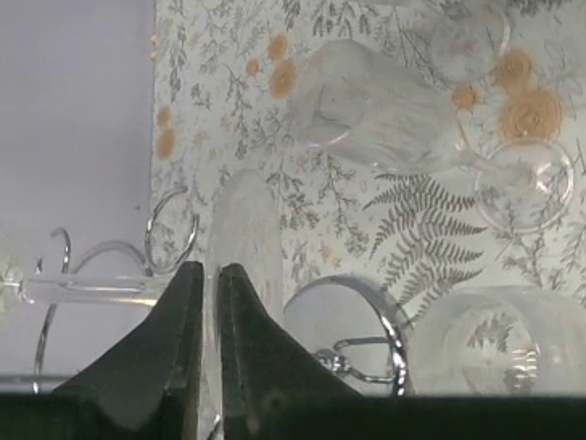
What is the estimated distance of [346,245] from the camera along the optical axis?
0.55 m

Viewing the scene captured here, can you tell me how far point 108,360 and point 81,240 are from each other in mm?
665

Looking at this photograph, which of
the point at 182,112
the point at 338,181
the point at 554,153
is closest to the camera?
the point at 554,153

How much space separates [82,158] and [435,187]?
1.445 feet

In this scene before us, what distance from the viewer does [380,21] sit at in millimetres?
563

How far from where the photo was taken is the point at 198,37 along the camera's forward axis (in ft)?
2.50

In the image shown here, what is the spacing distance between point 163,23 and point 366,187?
0.44 meters

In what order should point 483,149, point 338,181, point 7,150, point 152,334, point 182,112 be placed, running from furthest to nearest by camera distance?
point 182,112 → point 7,150 → point 338,181 → point 483,149 → point 152,334

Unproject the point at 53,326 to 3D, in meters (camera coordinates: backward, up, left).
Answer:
(-0.668, -0.117, 0.262)

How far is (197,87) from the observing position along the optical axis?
0.74 metres

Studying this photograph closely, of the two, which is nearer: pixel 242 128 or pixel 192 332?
pixel 192 332

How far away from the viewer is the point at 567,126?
0.43m

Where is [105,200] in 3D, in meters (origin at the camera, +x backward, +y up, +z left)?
(-0.750, 0.024, 0.230)

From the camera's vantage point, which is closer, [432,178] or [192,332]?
[192,332]

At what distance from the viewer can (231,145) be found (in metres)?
0.68

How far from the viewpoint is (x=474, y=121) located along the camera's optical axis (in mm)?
484

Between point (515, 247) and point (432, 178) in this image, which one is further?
point (432, 178)

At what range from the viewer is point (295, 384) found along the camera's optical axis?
3.18 inches

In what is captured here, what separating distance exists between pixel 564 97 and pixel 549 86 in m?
0.01

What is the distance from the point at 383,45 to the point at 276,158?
15.0 centimetres

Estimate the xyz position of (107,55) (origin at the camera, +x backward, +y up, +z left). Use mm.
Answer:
(-800, 217, 246)

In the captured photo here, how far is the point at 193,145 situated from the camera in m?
0.73

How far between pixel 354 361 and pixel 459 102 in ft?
0.71
